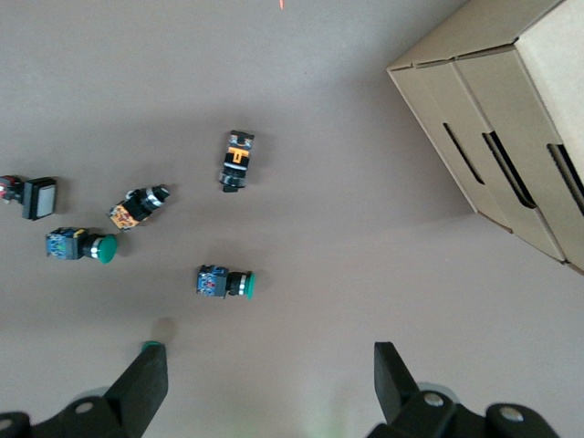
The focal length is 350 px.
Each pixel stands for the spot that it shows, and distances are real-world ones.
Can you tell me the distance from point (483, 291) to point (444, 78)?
1.248ft

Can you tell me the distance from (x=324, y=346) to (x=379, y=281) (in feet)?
0.466

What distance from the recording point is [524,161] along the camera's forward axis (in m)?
0.282

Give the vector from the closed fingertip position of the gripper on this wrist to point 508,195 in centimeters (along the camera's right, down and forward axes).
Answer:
(22.9, -8.5, 19.3)

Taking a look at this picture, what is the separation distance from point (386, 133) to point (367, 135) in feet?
0.083

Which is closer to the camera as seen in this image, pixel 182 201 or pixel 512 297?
pixel 182 201

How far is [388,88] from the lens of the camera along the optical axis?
441 mm

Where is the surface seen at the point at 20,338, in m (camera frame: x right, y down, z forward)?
(-0.418, 0.180, 0.534)

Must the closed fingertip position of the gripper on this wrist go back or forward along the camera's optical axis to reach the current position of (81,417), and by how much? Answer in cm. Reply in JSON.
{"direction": "back", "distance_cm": 6.5}

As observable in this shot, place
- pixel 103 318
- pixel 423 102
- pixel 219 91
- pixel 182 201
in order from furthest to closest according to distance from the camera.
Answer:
1. pixel 103 318
2. pixel 182 201
3. pixel 219 91
4. pixel 423 102

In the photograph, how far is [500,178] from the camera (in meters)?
0.341

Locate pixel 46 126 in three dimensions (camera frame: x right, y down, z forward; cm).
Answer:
(-30.6, -11.7, 43.3)

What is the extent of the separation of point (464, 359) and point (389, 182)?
1.147 ft

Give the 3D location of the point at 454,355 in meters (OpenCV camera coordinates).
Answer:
(0.272, 0.228, 0.593)

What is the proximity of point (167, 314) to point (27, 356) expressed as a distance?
0.234m

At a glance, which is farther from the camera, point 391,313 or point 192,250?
point 391,313

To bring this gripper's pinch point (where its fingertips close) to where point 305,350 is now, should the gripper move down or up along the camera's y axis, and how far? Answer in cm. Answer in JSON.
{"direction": "down", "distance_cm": 15.2}

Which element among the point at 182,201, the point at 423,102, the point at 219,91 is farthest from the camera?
the point at 182,201

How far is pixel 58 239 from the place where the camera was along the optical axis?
454mm

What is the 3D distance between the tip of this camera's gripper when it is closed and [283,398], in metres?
0.504

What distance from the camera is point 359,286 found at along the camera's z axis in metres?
0.536

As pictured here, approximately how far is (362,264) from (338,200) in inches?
4.23

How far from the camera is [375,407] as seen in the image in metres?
0.623

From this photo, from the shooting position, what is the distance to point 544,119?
0.223 meters

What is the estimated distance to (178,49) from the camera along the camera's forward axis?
41.3 cm

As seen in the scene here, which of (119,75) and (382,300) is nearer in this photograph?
(119,75)

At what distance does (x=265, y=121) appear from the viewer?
0.446 meters
